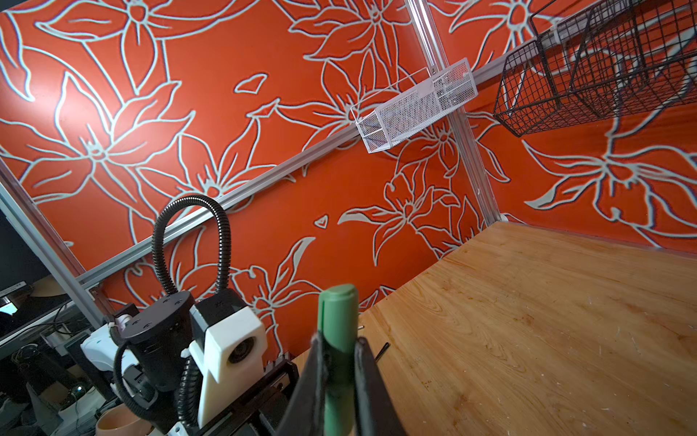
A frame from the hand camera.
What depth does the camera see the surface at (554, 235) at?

57.5cm

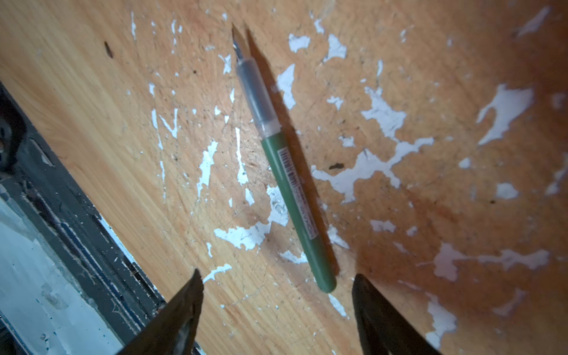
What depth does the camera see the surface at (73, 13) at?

12.4cm

